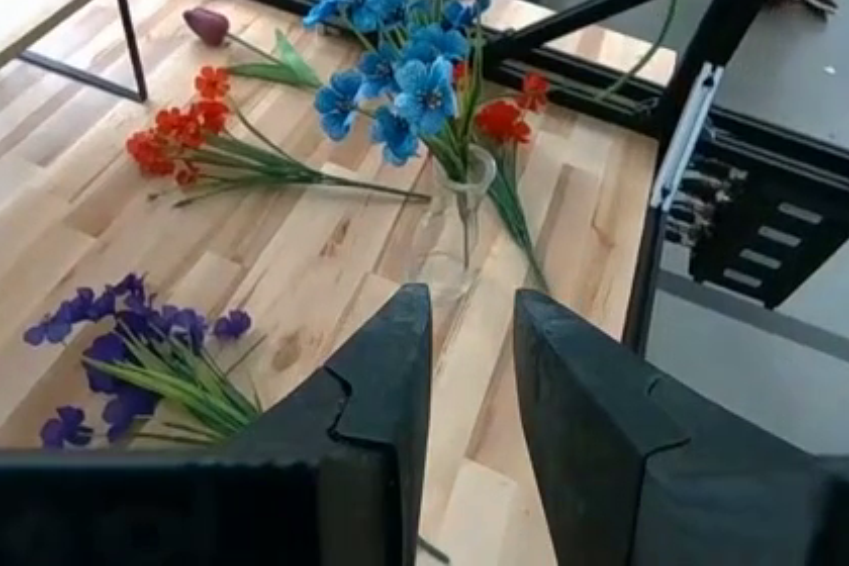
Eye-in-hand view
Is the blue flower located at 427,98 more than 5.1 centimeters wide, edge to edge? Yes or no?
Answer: No.
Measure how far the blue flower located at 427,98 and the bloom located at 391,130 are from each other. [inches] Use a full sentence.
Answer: The vector from the blue flower located at 427,98 to the bloom located at 391,130 has a length of 1.2 inches.
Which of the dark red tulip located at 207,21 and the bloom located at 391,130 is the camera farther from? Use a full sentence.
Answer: Of the dark red tulip located at 207,21 and the bloom located at 391,130, the more distant from the viewpoint is the dark red tulip.
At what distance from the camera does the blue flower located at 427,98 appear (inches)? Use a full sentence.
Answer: The range from the camera to the blue flower located at 427,98 is 12.2 inches.
